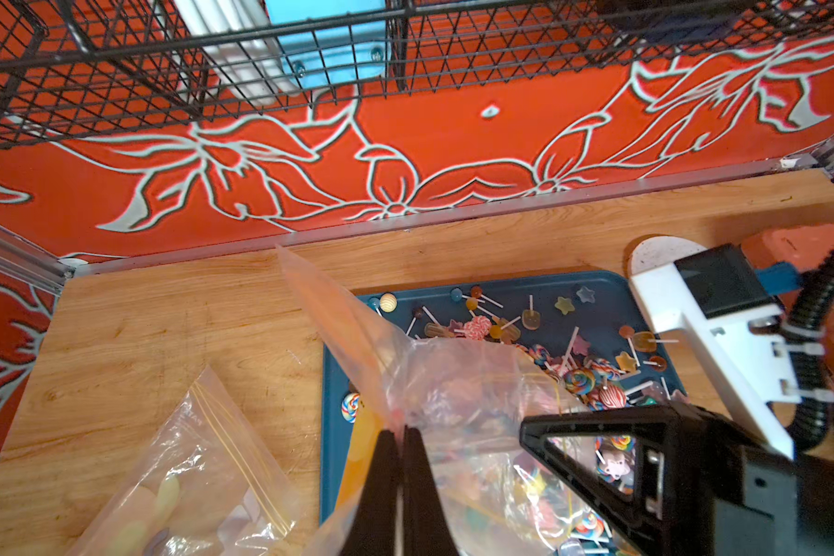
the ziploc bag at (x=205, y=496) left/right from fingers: Left: 18.8 cm
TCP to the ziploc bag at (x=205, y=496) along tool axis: 11.8 cm
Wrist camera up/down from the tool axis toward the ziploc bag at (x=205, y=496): Down
